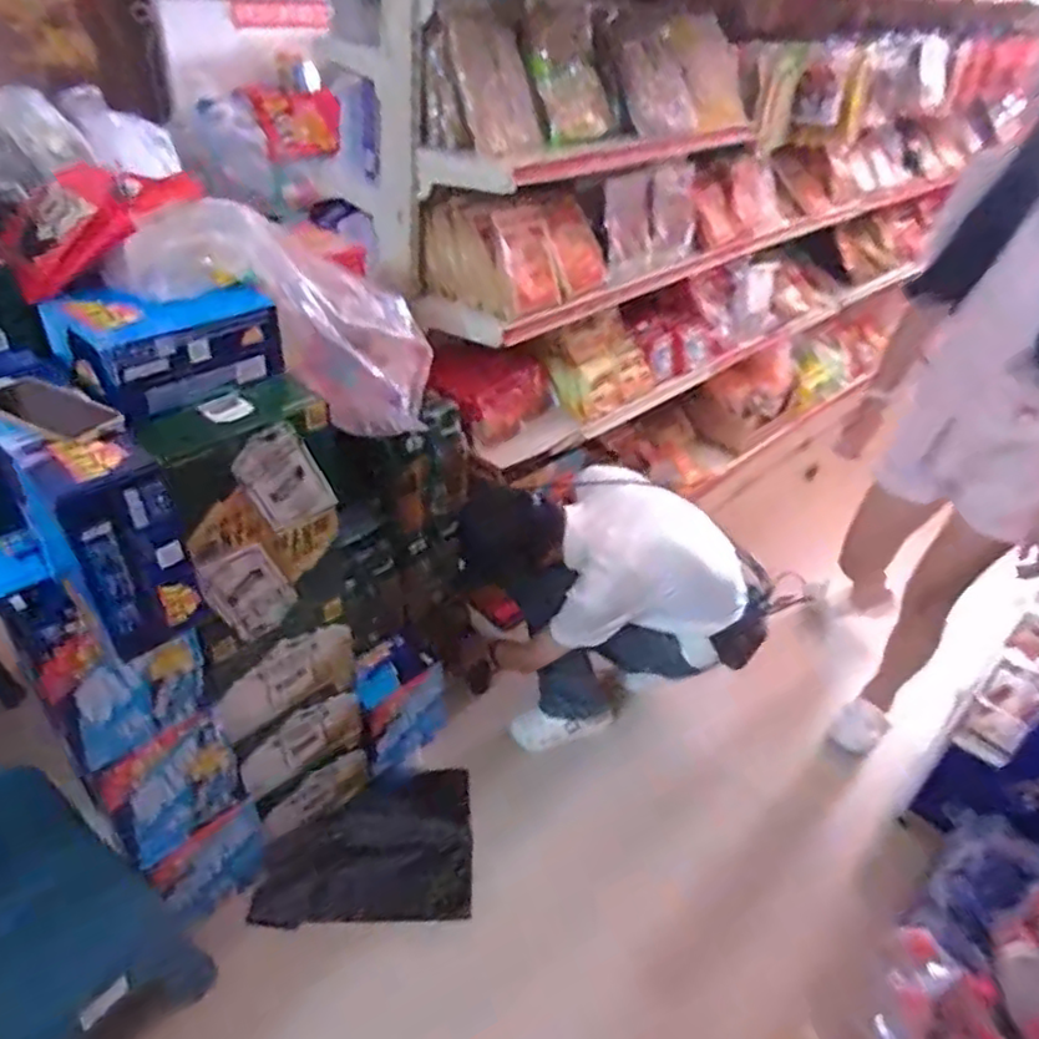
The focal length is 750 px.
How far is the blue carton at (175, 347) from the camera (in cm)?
110.1
